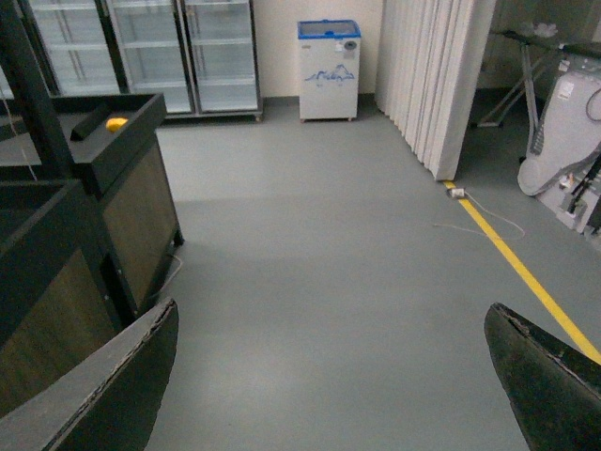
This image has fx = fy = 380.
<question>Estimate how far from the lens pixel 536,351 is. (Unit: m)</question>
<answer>0.080m</answer>
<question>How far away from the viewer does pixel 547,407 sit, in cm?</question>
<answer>7.8cm</answer>
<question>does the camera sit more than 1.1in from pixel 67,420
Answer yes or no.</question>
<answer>yes</answer>
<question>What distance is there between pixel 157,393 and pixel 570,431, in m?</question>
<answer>0.088m</answer>
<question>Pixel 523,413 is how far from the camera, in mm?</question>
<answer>85mm</answer>
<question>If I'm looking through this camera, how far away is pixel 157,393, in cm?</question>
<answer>8.7cm</answer>
